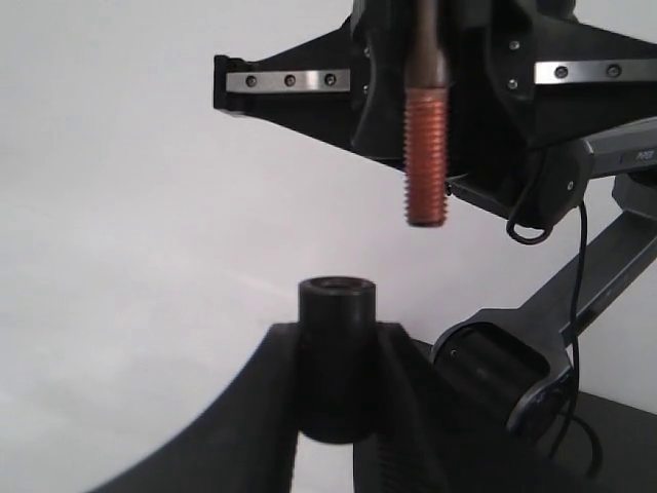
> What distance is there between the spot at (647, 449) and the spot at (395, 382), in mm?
717 millimetres
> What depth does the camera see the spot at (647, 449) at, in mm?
638 millimetres
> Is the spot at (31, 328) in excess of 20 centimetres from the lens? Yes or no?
Yes
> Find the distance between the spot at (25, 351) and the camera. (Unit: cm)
48.0 centimetres
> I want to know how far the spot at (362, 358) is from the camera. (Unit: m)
0.107 metres
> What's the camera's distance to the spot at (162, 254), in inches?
29.6 inches
